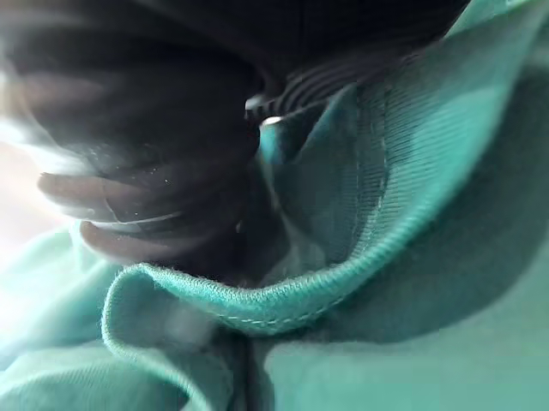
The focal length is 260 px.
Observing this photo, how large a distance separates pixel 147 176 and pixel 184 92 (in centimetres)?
1.7

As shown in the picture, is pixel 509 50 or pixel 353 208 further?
pixel 353 208

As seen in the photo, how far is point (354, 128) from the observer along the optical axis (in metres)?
0.06

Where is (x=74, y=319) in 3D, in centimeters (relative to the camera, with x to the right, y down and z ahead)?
(-5.3, 2.8, 7.0)

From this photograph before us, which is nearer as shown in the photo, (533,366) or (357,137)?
(533,366)

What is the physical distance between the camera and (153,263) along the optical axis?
0.198ft

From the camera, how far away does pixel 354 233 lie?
6.2cm

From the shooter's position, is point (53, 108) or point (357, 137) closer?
point (53, 108)

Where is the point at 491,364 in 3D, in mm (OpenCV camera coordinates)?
(30, 20, 34)

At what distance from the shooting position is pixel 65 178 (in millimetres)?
51

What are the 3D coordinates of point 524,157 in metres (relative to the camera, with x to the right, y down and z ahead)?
(0.038, -0.009, 0.038)

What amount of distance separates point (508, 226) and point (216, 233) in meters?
0.06

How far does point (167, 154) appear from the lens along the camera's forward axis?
49 millimetres

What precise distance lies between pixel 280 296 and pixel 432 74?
50 millimetres

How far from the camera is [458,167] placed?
0.04 metres

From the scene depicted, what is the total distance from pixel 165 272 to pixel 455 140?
5.6 centimetres

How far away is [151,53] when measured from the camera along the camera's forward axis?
0.129 ft

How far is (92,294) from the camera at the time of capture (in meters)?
0.07

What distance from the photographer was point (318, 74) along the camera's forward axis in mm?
63

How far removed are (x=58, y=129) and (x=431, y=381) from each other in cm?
6.8
